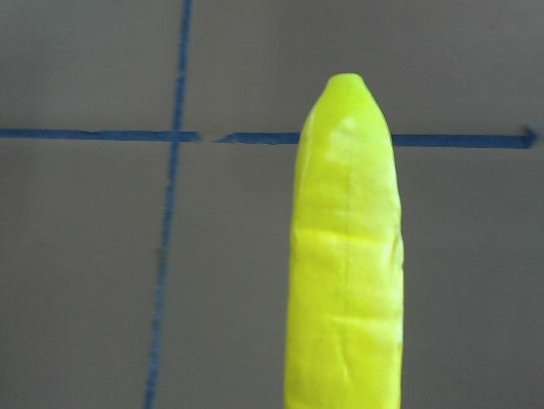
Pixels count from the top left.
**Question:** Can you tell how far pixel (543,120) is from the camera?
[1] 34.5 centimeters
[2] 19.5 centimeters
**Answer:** 1

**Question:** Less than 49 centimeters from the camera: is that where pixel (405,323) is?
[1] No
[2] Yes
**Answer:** 2

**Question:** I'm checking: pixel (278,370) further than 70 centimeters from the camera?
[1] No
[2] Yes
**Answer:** 1

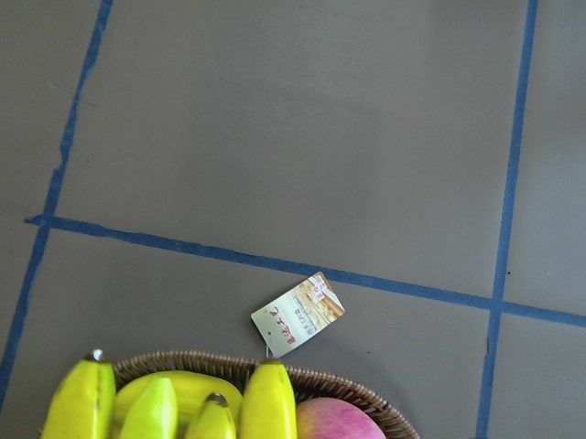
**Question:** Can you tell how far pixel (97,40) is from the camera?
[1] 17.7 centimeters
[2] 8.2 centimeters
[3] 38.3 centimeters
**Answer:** 3

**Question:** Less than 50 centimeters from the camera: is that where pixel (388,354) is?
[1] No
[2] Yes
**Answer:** 2

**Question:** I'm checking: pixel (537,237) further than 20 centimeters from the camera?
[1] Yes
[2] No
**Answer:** 1

